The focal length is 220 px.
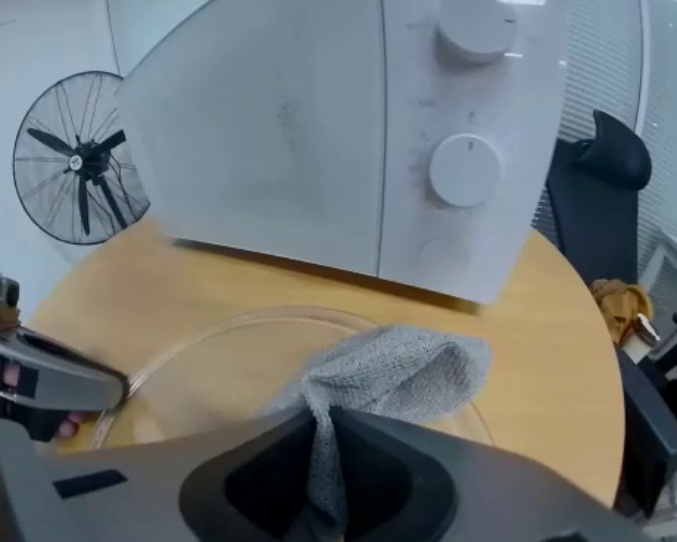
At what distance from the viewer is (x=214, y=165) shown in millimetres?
190

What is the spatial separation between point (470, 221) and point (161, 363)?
24.8 cm

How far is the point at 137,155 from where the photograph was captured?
0.226 metres

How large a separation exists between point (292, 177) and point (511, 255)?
16.5cm

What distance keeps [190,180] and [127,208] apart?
3.370ft

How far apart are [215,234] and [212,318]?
0.379 ft

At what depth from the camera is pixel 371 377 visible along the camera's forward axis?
0.310 ft

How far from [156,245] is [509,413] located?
1.737 feet

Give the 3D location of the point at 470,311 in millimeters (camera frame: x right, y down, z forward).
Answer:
(112, 32, 173)

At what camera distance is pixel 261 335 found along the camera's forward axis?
16.1 cm

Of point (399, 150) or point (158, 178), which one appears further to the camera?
point (158, 178)

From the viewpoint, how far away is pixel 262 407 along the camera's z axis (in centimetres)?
12.0

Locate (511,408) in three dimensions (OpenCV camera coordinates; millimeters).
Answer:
(112, 83, 106)

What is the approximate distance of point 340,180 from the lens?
0.154 metres

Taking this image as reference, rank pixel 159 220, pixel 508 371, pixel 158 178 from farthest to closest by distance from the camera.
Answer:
pixel 159 220 > pixel 158 178 > pixel 508 371

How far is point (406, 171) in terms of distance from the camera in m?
0.132

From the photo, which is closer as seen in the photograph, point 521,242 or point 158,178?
point 521,242

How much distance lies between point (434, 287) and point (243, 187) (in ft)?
0.613

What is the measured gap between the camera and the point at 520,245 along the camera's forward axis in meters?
0.120

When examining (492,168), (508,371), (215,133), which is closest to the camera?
(492,168)

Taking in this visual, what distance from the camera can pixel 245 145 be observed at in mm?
166

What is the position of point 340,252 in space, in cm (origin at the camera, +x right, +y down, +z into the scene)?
(0.2, -1.6, 18.9)
